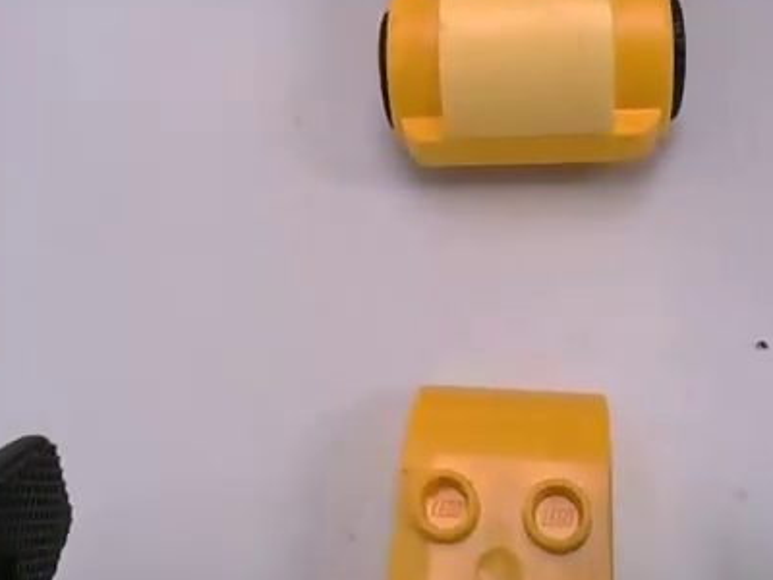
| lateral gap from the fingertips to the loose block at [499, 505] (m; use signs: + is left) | -0.010 |
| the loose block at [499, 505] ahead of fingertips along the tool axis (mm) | 7 |
